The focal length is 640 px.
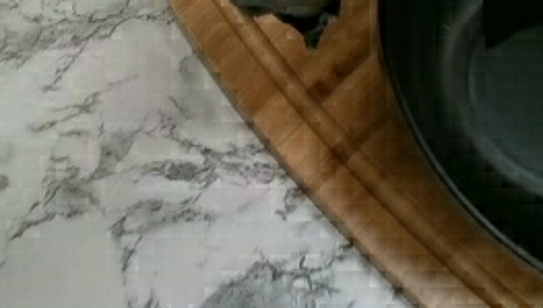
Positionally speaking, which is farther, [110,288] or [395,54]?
[110,288]

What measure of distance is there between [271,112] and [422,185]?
62 millimetres

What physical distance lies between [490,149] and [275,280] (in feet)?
0.309

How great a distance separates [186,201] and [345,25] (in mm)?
92

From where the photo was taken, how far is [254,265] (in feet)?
0.804

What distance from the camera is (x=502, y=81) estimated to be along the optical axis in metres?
0.241

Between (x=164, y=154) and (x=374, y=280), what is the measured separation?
0.096m

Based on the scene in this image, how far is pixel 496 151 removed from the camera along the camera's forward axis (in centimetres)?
23.5

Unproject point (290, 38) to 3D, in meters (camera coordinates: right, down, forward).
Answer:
(0.007, -0.045, 0.245)

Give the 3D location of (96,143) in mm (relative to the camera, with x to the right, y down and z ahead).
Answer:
(-70, -4, 256)

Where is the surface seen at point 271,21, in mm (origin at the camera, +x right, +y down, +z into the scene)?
(0, -51, 246)

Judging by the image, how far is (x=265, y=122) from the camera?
0.238 m

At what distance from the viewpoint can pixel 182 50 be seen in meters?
0.264

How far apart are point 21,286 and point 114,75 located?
0.089 metres

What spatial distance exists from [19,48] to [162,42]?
0.058m

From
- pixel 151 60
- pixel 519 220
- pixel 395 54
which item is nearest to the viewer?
pixel 395 54

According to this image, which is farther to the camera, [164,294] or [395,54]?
[164,294]

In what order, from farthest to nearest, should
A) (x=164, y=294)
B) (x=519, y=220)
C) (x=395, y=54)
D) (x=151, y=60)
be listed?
1. (x=151, y=60)
2. (x=164, y=294)
3. (x=519, y=220)
4. (x=395, y=54)

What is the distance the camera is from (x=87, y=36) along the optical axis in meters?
0.266

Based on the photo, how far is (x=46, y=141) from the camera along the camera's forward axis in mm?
257

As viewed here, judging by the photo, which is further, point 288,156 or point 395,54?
point 288,156

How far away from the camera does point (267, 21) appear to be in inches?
9.70

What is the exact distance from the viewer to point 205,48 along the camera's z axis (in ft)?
0.801
